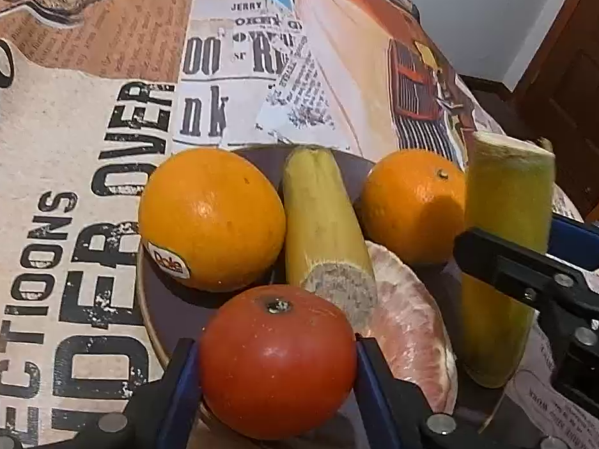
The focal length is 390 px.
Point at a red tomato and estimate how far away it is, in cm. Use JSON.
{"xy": [277, 359], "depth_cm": 9.9}
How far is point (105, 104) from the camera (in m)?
0.245
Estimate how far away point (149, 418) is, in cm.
7.8
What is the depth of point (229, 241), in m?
0.145
